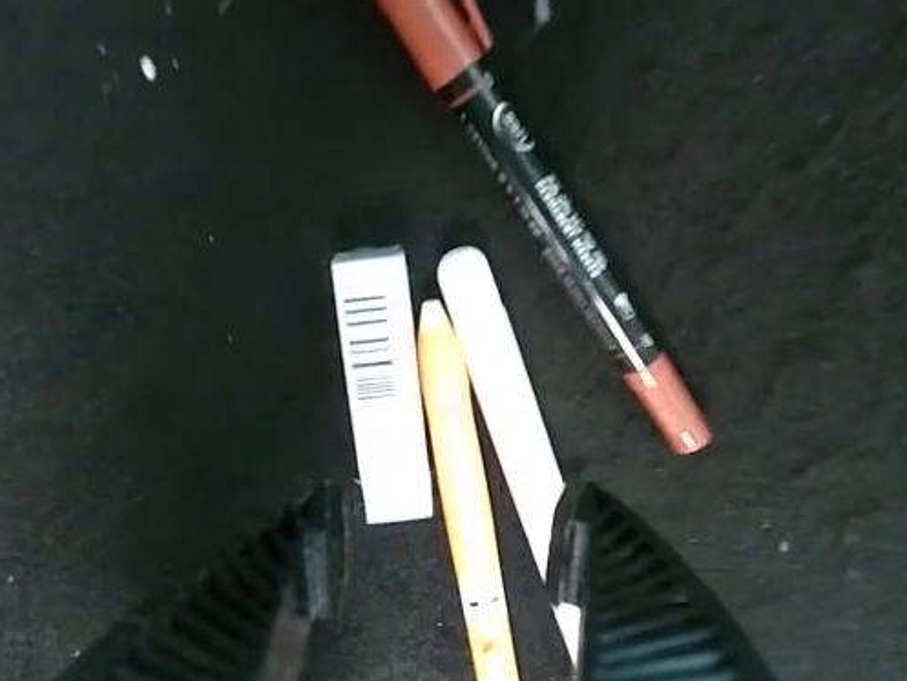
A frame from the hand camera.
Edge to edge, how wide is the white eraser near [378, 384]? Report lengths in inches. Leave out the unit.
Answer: 0.6
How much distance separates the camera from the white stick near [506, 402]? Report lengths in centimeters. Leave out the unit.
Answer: 19.4
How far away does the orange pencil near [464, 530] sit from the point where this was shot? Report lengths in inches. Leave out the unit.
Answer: 8.0
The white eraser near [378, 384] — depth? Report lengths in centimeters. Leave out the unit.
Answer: 18.9
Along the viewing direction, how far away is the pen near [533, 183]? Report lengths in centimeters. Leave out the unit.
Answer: 17.9
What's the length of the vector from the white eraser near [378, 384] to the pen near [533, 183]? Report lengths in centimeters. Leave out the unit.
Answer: 5.6
